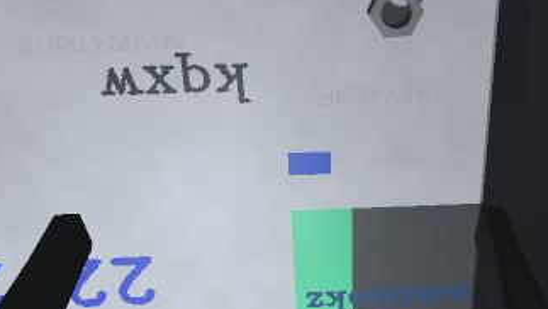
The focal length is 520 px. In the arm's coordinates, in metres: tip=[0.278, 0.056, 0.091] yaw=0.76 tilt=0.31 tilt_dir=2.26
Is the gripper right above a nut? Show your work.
Nut: pixel (406, 21)
Spot straight below the gripper: (296, 105)
Gap right in the picture ≈ 0.046 m
Gap up in the picture ≈ 0.039 m
Picture right, in the arm's axes = (cos(yaw), sin(yaw)) = (cos(0.76), sin(0.76)) = (0.725, 0.689)
Picture up, in the arm's axes = (-sin(yaw), cos(yaw)) = (-0.689, 0.725)
Move = gap right * picture right + gap up * picture up = 0.046 * (0.725, 0.689) + 0.039 * (-0.689, 0.725) = (0.006, 0.060) m
Goal = tip + move = (0.278, 0.056) + (0.006, 0.060) = (0.284, 0.116) m
Distance to move = sqrt(0.006^2 + 0.060^2) = 0.060 m
Lined up (within 0.02 m)? 0.060 >= 0.02, so no
